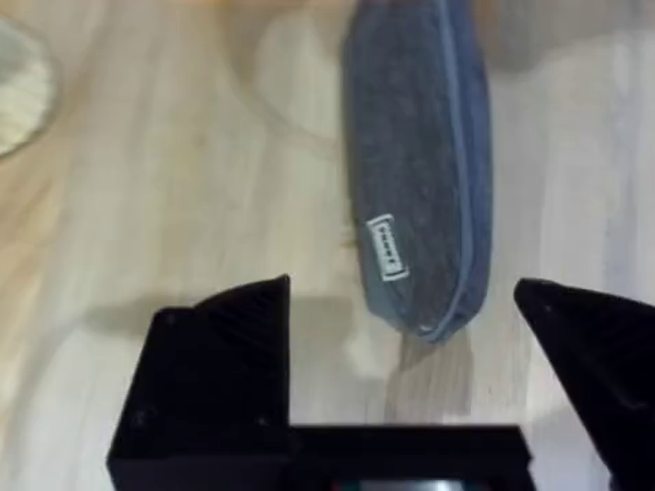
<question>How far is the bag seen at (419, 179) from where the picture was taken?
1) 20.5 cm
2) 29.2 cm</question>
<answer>2</answer>
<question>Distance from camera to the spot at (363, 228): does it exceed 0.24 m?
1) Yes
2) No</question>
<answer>1</answer>
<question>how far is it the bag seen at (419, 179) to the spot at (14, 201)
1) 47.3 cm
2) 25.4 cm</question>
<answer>2</answer>
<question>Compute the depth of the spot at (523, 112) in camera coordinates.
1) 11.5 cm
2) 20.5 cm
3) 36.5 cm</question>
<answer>3</answer>
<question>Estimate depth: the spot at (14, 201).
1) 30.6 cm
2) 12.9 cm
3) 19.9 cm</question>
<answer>1</answer>
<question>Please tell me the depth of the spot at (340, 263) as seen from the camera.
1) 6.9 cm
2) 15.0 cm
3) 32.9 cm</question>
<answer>3</answer>
